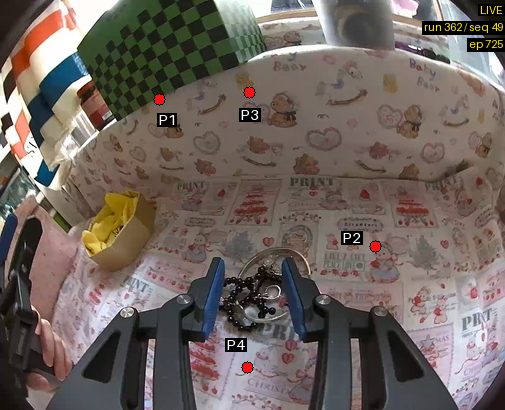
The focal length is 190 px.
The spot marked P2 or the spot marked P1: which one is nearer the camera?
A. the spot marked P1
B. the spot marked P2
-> B
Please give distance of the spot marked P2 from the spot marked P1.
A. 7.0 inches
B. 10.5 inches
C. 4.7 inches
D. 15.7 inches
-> B
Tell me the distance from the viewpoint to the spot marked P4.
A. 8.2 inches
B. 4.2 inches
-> B
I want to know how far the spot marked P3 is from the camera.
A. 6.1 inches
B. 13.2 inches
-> A
